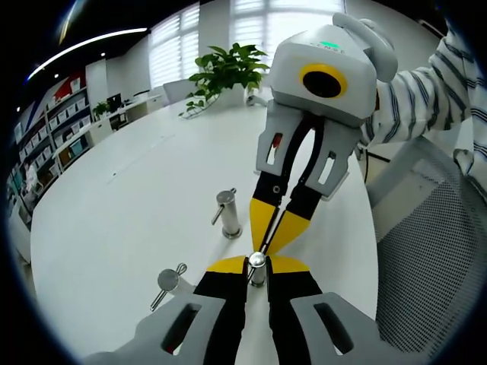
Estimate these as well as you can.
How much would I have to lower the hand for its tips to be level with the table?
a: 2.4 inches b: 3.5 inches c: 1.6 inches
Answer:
a
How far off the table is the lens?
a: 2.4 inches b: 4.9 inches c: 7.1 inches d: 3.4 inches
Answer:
c
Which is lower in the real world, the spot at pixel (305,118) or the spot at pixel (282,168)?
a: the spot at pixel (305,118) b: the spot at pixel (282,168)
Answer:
b
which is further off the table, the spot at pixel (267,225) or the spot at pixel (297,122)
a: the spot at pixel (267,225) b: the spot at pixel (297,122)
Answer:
b
